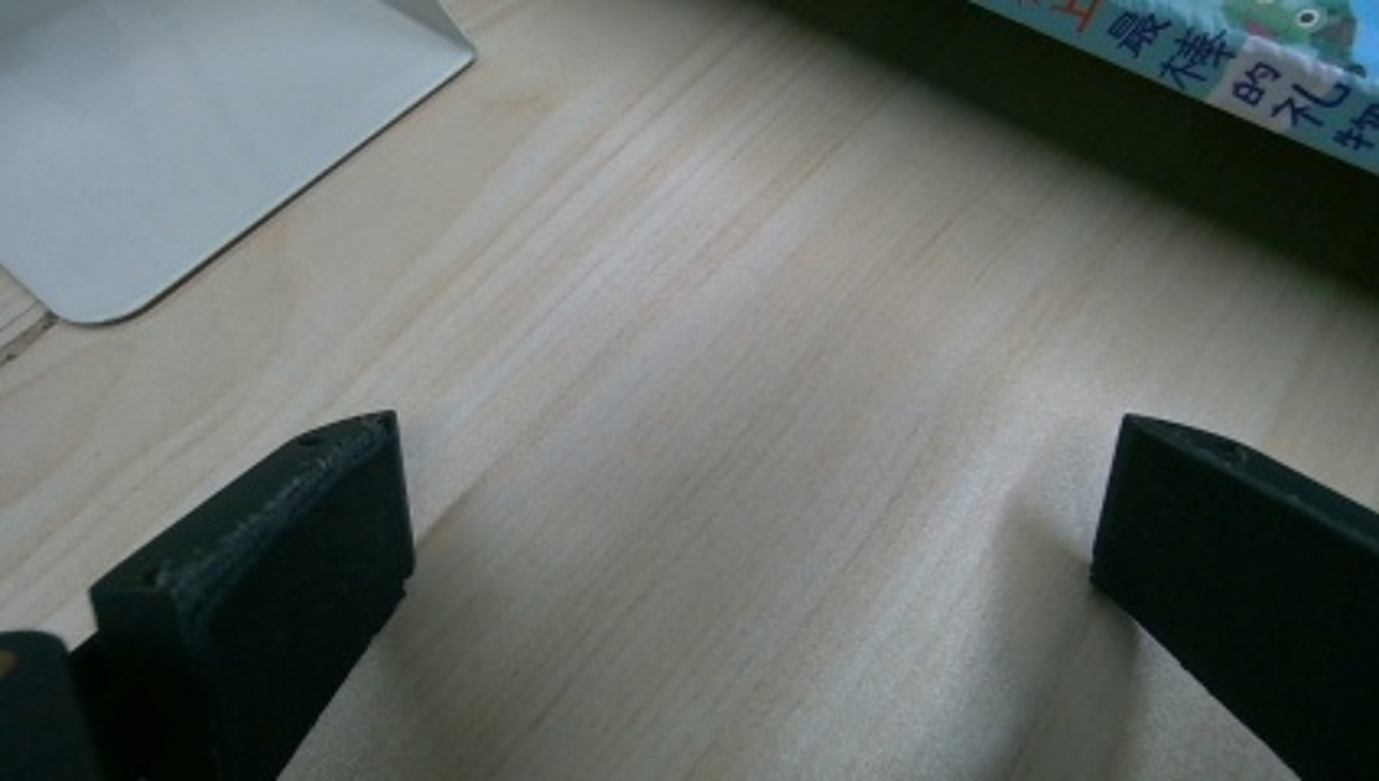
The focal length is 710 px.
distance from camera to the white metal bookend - 12.9 cm
